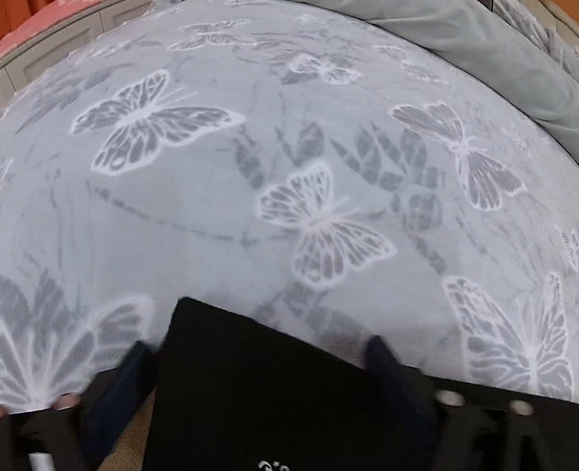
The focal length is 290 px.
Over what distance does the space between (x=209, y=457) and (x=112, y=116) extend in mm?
233

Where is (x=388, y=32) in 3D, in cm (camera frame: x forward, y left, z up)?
(41.6, -19.5, 38.1)

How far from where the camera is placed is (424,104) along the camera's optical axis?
0.25 m

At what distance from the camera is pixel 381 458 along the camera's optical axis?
9.2 centimetres

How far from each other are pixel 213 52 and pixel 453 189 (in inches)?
10.42

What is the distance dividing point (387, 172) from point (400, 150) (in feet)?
0.11

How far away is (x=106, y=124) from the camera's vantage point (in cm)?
17.7

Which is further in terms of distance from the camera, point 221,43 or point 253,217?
point 221,43

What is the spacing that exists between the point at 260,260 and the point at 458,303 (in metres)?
0.11

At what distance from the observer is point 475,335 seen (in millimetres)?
128

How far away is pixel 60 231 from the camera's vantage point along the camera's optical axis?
0.408 ft

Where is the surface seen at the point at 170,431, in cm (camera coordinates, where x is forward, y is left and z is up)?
(8.4, 4.3, -7.4)

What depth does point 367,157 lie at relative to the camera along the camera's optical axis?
0.607 feet

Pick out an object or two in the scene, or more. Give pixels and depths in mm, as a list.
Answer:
- bed cover (212, 199): 148 mm

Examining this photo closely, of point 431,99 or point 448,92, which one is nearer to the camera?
point 431,99

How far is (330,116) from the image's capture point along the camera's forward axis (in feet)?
0.67

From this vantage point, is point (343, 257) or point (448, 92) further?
point (448, 92)

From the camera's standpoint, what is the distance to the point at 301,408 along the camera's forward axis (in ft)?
0.33
